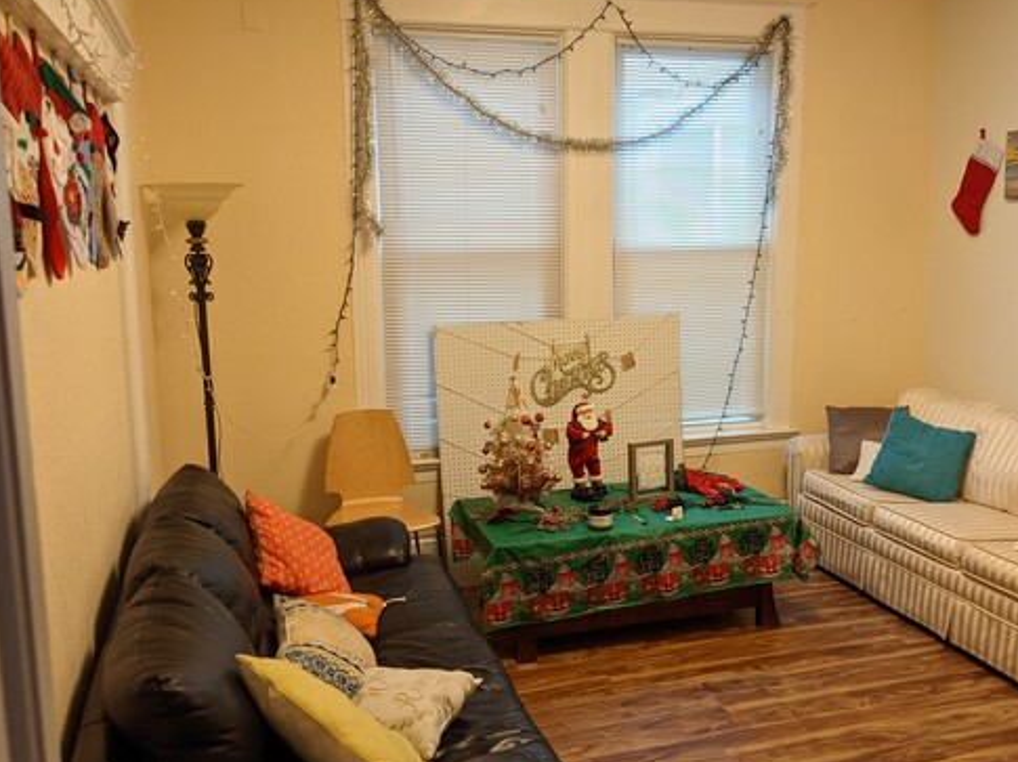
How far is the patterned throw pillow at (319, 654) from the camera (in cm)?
238.9
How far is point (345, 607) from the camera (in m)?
2.914
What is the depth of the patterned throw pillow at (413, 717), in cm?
216.2
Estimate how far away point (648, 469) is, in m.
4.125
